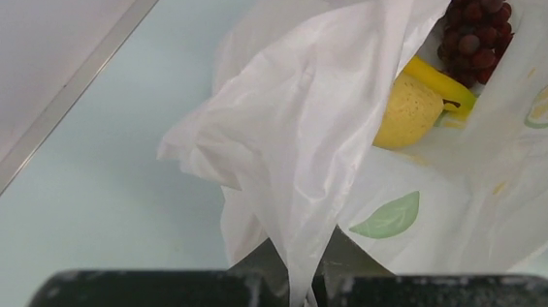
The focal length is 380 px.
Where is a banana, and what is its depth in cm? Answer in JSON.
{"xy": [460, 101], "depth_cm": 36.9}
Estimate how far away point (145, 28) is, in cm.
43.4
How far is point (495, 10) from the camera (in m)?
0.373
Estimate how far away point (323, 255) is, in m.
0.090
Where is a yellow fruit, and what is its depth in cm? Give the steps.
Pixel: (414, 107)
Edge pixels: (400, 148), (422, 84)
Apparent size = √((422 - 400)² + (148 - 84)²) = 68 px
Actual size ≈ 6.3 cm
Depth = focal length · actual size / apparent size = 380 · 6.3 / 68 = 35.2 cm
